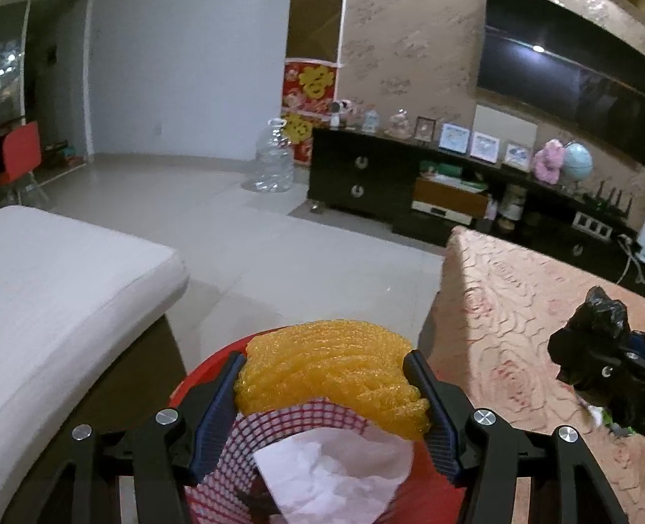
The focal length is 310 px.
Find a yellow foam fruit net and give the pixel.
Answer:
[331, 374]

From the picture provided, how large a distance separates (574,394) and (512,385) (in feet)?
0.347

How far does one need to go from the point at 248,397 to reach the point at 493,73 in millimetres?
1693

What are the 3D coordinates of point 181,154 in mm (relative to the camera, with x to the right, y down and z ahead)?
(-1136, -886, 2213)

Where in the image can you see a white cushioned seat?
[25, 299]

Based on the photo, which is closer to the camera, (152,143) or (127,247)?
(127,247)

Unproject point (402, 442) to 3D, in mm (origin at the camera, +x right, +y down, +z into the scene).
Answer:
(68, 151, 222)

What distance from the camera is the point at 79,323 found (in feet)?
0.869

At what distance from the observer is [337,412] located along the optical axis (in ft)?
0.906

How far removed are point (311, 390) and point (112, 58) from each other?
3342 mm

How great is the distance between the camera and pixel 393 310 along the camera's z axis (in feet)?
3.261

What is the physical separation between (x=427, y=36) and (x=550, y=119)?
81.1 centimetres

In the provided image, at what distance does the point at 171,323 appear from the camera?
0.849 metres

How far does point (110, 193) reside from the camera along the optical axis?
5.761ft

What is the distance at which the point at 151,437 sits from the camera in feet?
0.200

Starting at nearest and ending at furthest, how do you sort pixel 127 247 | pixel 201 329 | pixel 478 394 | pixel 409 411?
pixel 409 411 < pixel 478 394 < pixel 127 247 < pixel 201 329

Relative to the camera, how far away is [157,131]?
2176 mm

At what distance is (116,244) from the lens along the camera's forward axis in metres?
0.396

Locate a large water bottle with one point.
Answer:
[274,160]

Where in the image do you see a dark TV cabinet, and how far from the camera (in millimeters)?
(378, 174), 1349 millimeters

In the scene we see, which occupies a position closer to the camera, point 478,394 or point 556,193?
point 478,394
